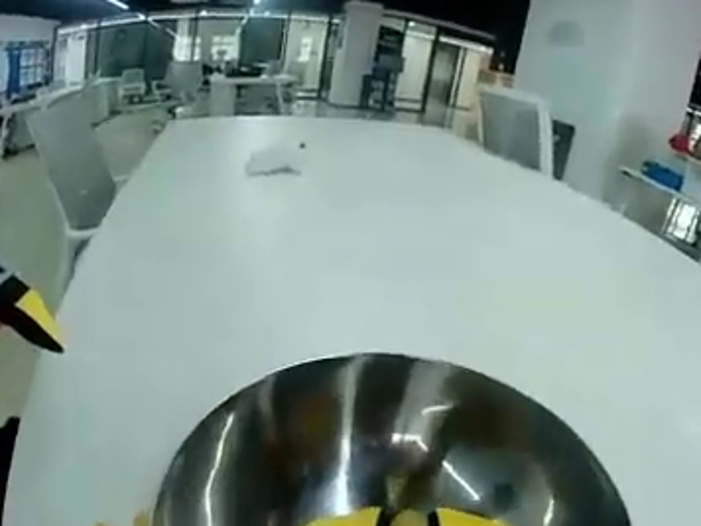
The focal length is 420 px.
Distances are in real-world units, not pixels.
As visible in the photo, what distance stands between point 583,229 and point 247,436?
808 mm

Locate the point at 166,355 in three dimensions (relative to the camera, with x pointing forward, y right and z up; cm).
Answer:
(32.5, -15.9, -7.4)

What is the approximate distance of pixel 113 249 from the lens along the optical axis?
0.492 metres

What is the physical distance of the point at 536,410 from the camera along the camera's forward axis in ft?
0.603

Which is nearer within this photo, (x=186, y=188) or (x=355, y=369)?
(x=355, y=369)

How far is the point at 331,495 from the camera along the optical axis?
0.582 feet

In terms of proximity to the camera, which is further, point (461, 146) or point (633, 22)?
point (633, 22)

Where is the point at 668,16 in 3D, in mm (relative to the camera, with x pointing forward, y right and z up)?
(1960, 2168, 1924)

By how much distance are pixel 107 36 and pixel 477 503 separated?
7.671 m

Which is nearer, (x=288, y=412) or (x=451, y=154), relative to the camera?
(x=288, y=412)

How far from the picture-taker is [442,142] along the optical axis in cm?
142.6

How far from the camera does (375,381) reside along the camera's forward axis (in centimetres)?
20.8

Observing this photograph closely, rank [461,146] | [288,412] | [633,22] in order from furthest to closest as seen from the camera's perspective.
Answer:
[633,22] > [461,146] > [288,412]

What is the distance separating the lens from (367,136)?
1.327 metres

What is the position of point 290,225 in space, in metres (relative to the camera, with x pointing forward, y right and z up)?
(0.596, -0.087, 0.055)

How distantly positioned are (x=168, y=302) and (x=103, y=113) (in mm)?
6919

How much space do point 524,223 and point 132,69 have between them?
23.013 feet

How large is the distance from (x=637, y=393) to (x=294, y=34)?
7000 mm

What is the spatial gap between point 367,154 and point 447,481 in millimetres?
977

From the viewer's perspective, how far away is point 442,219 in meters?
0.685

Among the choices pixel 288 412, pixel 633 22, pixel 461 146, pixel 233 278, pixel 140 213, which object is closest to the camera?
pixel 288 412

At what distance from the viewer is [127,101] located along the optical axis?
576.7 centimetres

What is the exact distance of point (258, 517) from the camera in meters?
0.154
